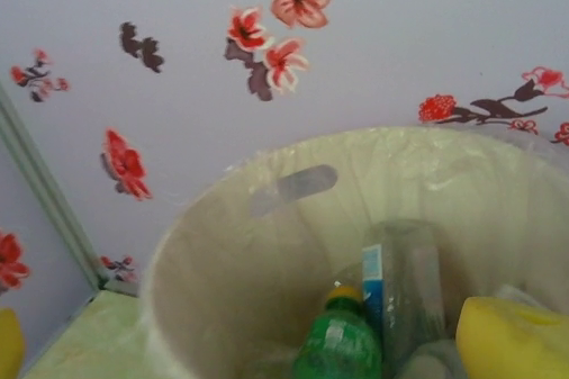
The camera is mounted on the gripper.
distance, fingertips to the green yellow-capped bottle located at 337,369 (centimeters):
23.8
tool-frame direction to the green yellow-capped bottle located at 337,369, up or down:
down
